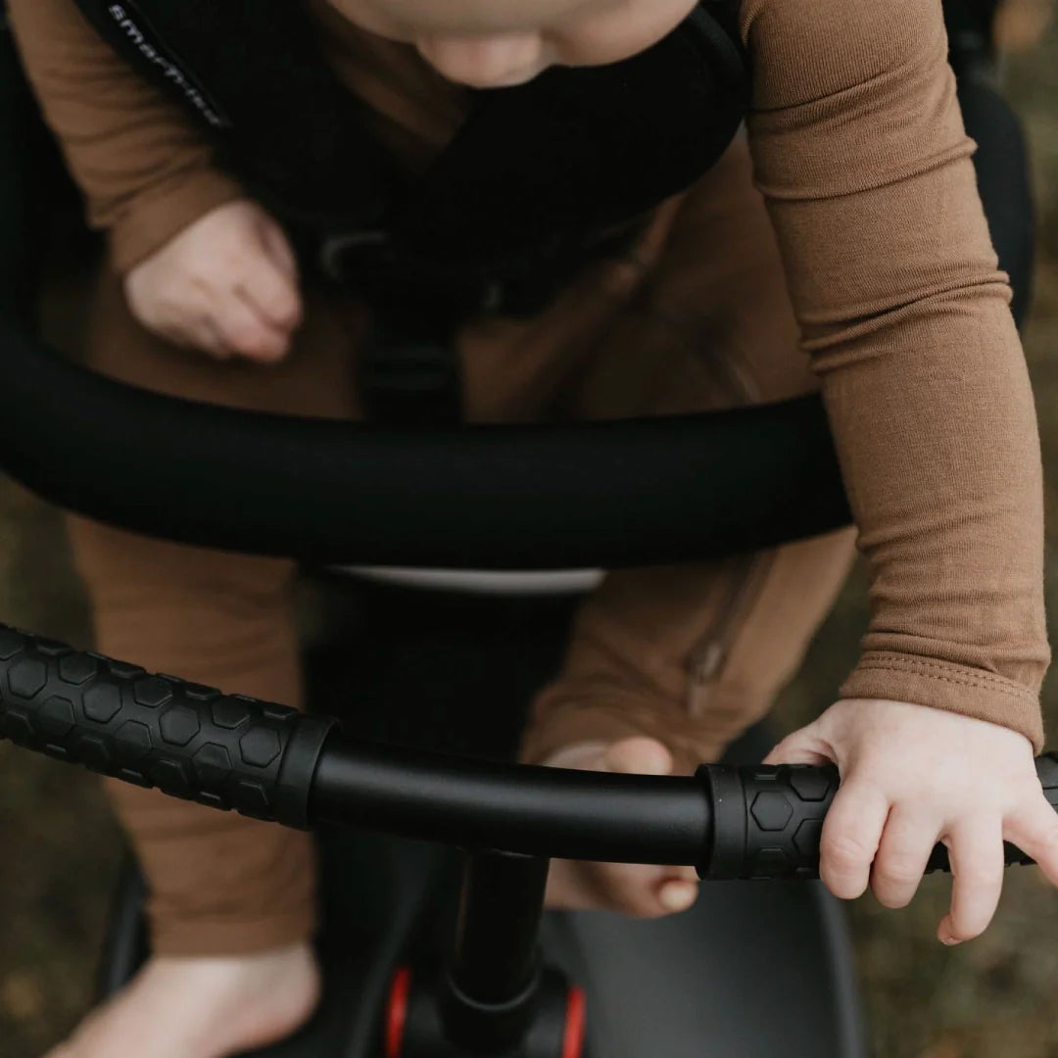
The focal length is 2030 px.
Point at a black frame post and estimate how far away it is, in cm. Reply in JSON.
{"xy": [495, 951], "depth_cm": 67.1}
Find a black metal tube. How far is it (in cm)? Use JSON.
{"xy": [512, 806], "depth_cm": 53.4}
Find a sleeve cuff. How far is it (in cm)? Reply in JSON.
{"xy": [948, 691], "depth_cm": 59.4}
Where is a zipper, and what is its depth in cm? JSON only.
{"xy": [738, 568], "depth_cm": 75.9}
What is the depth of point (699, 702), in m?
0.775
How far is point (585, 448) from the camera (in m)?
0.625
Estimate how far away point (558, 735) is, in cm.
77.2
